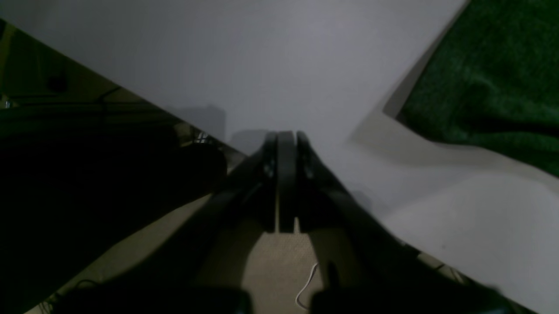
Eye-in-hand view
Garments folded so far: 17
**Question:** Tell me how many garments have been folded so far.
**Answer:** 17 garments

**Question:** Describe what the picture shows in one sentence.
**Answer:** A dark gripper reaches over the edge of a pale table with a piece of green fabric on it, with the floor and some dark items visible below.

**Question:** please estimate depth for the spot at pixel column 493, row 83
**Answer:** 5.0 inches

**Question:** How far would I have to move to get from the spot at column 311, row 51 to the spot at column 538, row 36 in a straight line?
**Answer:** 4.7 inches

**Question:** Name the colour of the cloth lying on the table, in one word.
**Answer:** Green

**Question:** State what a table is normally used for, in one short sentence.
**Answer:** It provides a flat surface for putting things on.

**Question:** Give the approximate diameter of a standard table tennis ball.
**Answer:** About 40 millimetres

